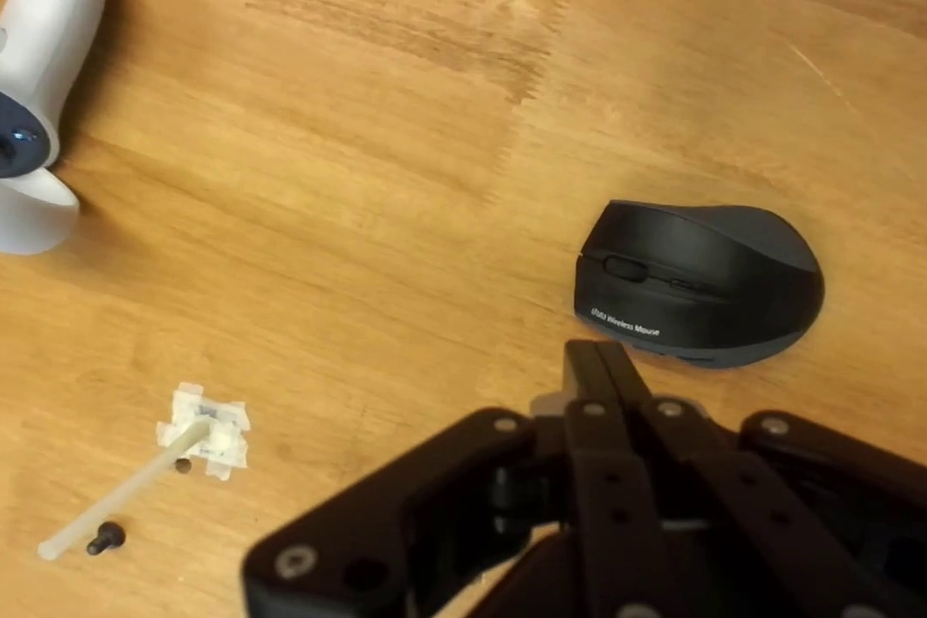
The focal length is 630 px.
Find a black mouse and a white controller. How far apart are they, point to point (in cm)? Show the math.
Black mouse: at (699, 277), depth ≈ 24.6 cm
White controller: at (2, 204), depth ≈ 24.2 cm
Difference in the image plane ≈ 27.1 cm
Depth difference = 24.6 - 24.2 = 0.4 cm
Distance = √(difference in the image plane² + depth difference²) = √(27.1² + 0.4²) = 27.1 cm
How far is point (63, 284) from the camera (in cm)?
31.7
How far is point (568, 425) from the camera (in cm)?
12.2
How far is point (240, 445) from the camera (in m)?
0.322
